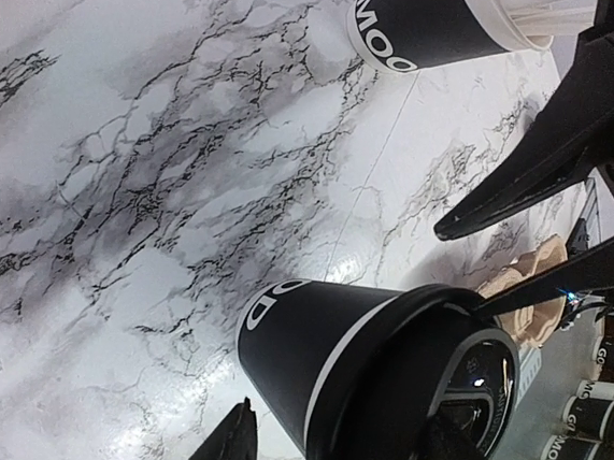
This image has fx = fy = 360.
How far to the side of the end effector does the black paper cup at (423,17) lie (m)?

0.046 m right

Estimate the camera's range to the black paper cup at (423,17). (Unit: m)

0.163 m

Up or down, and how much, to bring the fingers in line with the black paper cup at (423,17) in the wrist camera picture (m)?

0.121 m up

